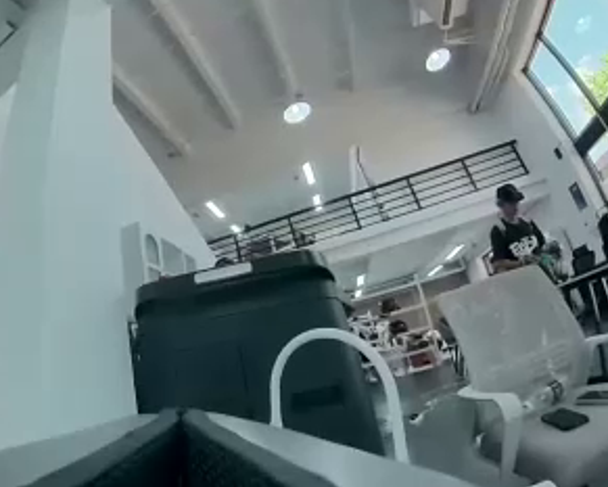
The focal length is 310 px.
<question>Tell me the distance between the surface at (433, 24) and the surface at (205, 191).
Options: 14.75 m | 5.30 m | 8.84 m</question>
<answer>5.30 m</answer>
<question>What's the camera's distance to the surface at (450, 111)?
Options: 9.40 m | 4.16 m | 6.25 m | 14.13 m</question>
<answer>6.25 m</answer>
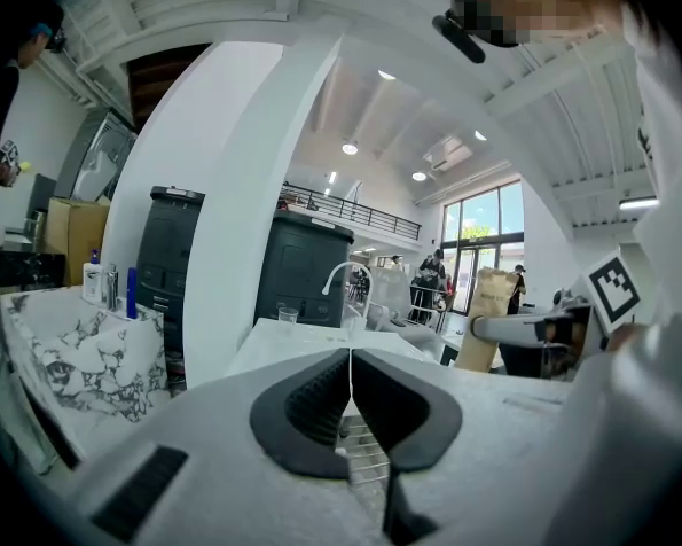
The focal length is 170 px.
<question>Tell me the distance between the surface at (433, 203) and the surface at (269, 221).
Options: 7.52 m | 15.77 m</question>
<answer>7.52 m</answer>
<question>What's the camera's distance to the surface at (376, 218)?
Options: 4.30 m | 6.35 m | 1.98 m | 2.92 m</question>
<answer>6.35 m</answer>
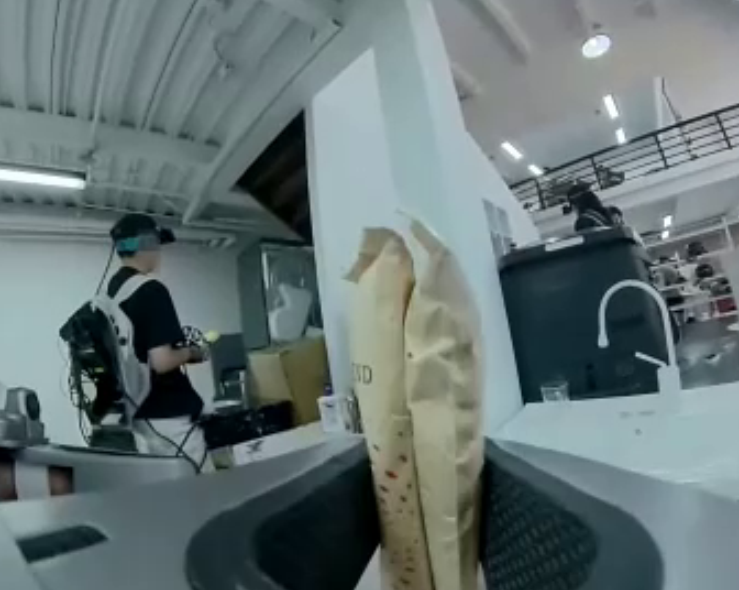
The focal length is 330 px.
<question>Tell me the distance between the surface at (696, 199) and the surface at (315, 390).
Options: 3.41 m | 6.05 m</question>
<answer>6.05 m</answer>
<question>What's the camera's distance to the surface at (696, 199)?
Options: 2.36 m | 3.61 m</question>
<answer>3.61 m</answer>
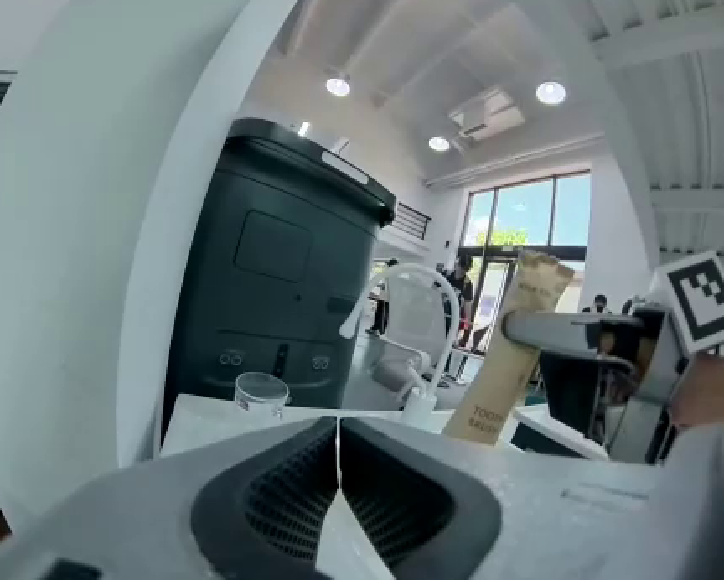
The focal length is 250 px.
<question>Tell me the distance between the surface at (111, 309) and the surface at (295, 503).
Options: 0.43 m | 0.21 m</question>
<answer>0.21 m</answer>
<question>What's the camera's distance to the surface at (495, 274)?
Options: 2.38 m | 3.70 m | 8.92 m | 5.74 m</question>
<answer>5.74 m</answer>
